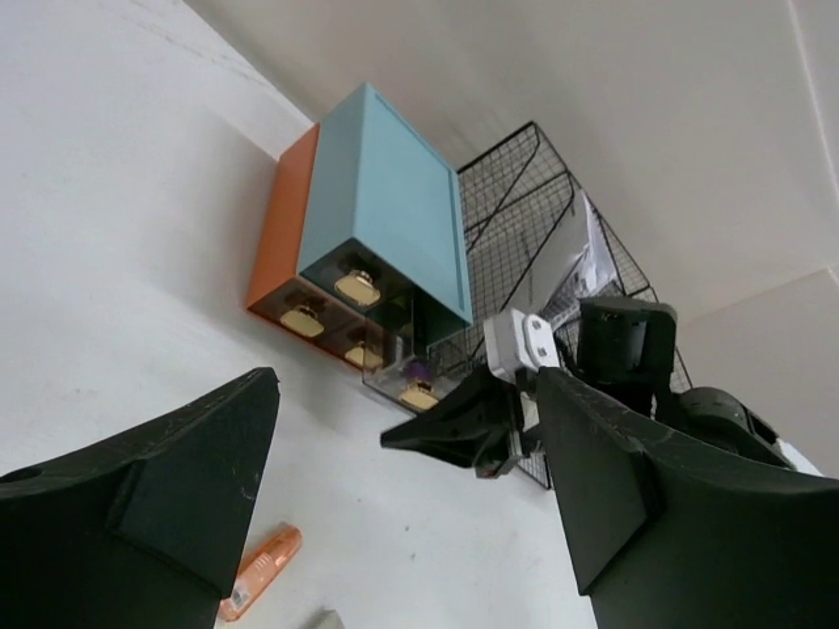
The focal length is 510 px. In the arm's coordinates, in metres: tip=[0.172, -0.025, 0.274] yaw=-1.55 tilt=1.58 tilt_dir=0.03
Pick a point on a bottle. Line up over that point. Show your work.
Bottle: at (257, 570)
Spot straight below the gripper: (41, 553)
Offset right in the picture ≈ 0.133 m
Offset up in the picture ≈ 0.013 m, ignoring height (the point only appears below the landing spot because of the viewpoint)
Picture right, in the arm's axes = (cos(yaw), sin(yaw)) = (cos(-1.55), sin(-1.55)) = (0.021, -1.000)
Picture up, in the arm's axes = (-sin(yaw), cos(yaw)) = (1.000, 0.021)
Move = offset right × picture right + offset up × picture up = 0.133 × (0.021, -1.000) + 0.013 × (1.000, 0.021) = (0.016, -0.133) m
Target = tip + move = (0.172, -0.025) + (0.016, -0.133) = (0.188, -0.158) m
Distance to move = √(0.016² + (-0.133)²) = 0.134 m
Lined up to begin with (within 0.02 m)? 0.134 ≥ 0.02, so no
